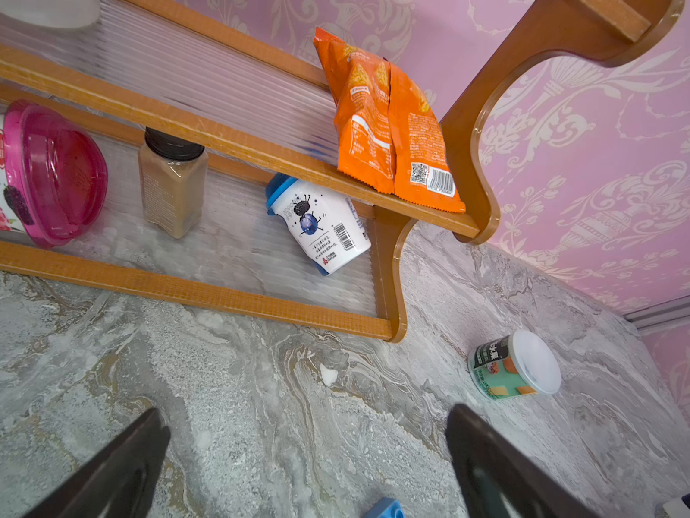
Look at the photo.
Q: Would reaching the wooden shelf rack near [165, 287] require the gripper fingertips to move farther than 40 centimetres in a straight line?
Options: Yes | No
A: No
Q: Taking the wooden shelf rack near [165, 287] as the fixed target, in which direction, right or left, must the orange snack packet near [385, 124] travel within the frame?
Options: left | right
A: left
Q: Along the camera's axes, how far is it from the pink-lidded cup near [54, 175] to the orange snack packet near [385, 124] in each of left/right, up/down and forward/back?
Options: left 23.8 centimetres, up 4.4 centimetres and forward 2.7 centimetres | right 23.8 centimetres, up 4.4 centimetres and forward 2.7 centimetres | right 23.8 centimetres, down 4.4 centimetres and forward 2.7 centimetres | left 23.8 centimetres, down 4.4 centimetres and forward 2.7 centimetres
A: right 23.8 centimetres, up 4.4 centimetres and forward 2.7 centimetres
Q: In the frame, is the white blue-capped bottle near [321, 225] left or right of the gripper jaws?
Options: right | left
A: right
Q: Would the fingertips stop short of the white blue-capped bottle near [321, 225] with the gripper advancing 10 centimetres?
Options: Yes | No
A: Yes
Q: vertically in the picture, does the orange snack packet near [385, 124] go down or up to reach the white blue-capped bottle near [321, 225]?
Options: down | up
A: down
